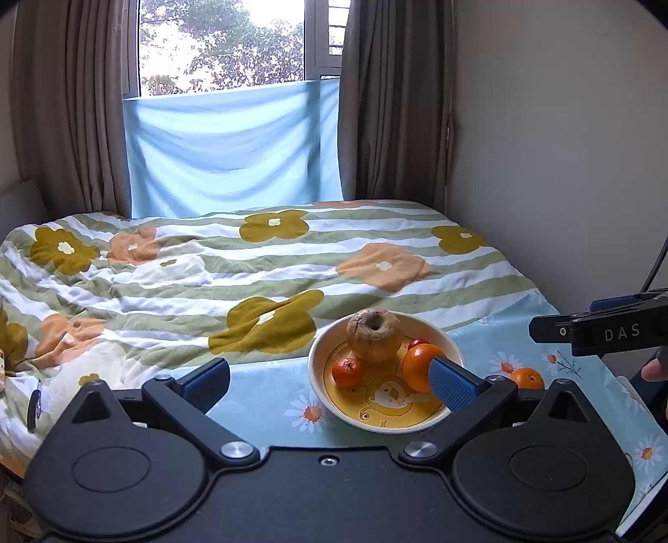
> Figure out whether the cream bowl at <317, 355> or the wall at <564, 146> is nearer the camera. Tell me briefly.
The cream bowl is the nearer one.
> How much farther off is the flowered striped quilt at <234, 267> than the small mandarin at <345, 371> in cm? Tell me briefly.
Depth difference is 58.2cm.
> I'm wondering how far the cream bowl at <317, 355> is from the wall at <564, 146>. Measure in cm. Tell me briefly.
About 103.0cm, straight-line.
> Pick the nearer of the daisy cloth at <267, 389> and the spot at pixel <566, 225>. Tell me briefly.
The closer one is the daisy cloth at <267, 389>.
